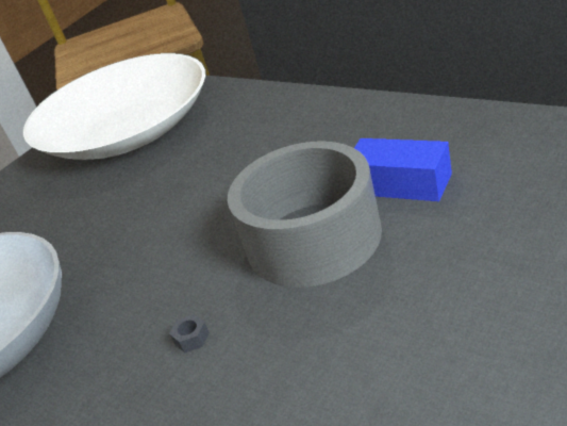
Of the bowl @ <116, 108> and the nut @ <185, 329>, the one sitting further away is the bowl.
The distance separating the block @ <407, 167> and the nut @ <185, 329> is roughly 0.178 m.
The z-distance from the camera to the surface at <547, 83> is 0.732 m.
Depth-wise, of the surface at <194, 43> and the block @ <407, 167>, the nearer is the block @ <407, 167>.
In camera coordinates, the surface at <257, 344> has a depth of 0.397 m.
The distance from the camera to the surface at <19, 288> is 0.484 m.
